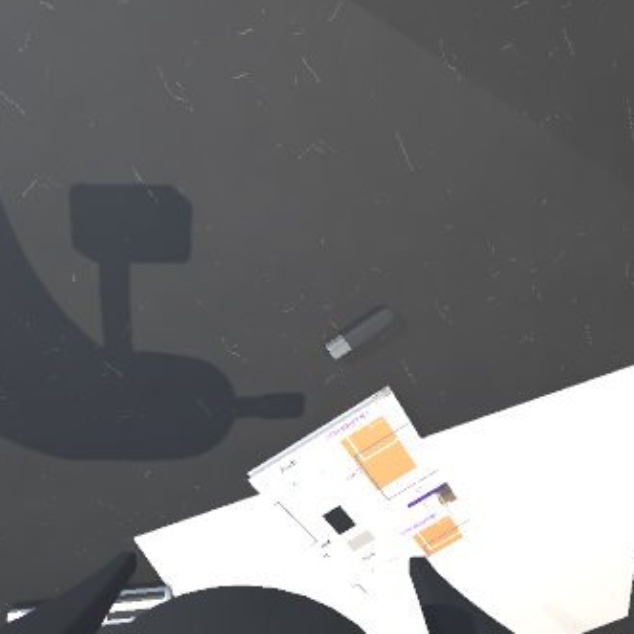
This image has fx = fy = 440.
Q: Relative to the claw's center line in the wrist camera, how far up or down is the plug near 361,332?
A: 6.7 cm up
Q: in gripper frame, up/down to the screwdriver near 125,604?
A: 17.3 cm down
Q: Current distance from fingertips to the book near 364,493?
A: 24.6 cm
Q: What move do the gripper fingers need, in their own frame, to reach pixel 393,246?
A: 7.0 cm to the right, 12.7 cm up, 17.1 cm forward
